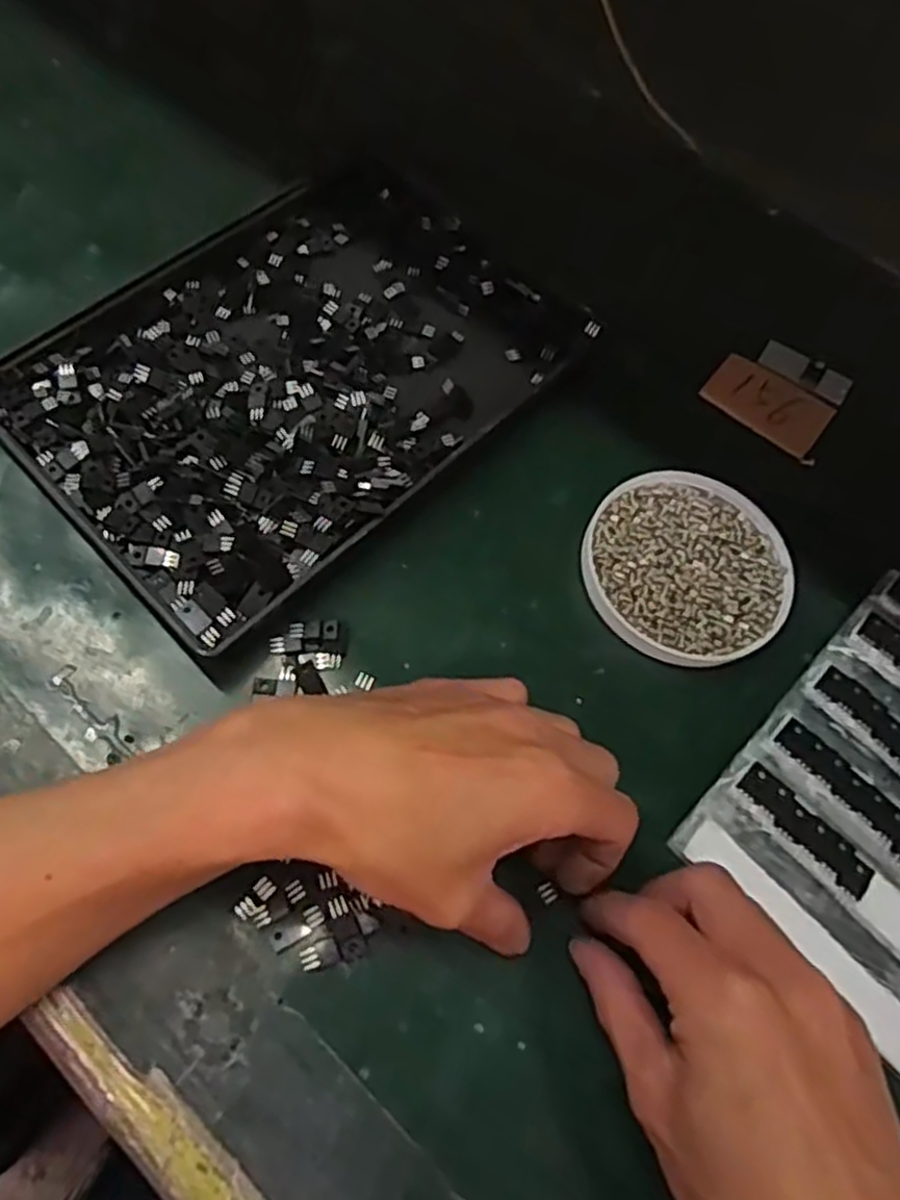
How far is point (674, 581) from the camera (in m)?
0.38
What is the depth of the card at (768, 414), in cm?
43.9
